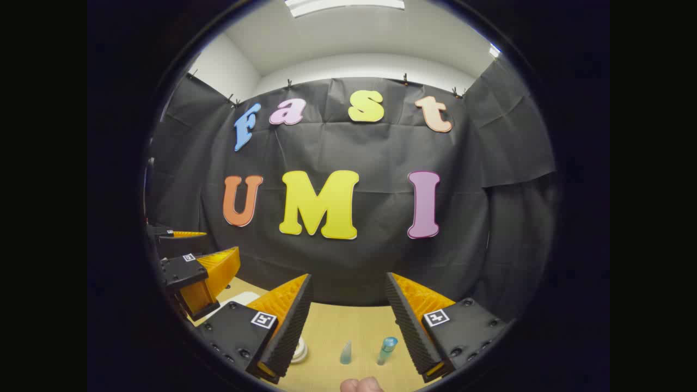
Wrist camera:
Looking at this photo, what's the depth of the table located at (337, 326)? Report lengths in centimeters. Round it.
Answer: 59cm
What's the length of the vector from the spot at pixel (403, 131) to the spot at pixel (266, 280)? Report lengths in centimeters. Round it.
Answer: 116cm
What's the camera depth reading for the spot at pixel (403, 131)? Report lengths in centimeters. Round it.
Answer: 80cm
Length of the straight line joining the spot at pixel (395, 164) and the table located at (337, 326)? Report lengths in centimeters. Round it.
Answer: 84cm
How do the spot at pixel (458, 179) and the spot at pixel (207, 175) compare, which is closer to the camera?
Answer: The spot at pixel (458, 179)
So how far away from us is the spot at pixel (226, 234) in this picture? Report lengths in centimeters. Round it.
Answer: 94cm
